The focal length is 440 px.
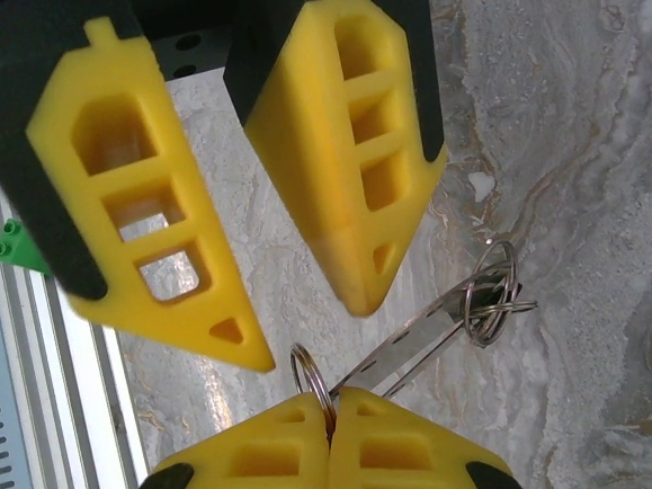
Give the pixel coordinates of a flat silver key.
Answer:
(403,344)

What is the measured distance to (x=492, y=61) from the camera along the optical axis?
33.0 cm

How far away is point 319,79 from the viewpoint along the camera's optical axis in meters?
0.08

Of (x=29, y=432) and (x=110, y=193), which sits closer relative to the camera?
(x=110, y=193)

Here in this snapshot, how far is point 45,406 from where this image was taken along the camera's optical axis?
328 millimetres

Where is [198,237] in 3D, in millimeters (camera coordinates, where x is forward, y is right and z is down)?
(72, -21, -1)

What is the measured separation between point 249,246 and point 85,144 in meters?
0.26

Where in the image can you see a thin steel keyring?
[297, 371]

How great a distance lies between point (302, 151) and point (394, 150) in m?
0.02

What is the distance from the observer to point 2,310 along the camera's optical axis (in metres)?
0.34

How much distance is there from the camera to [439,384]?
308 mm

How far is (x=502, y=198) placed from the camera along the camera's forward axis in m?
0.32

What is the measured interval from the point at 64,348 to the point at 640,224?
43.3cm

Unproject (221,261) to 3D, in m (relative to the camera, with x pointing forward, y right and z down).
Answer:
(0.074, -0.018, 0.003)

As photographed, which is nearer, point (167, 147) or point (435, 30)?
point (167, 147)

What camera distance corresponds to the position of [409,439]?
0.07 m

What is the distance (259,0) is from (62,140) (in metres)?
0.05

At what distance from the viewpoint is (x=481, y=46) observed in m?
0.33

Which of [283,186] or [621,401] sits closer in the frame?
[283,186]
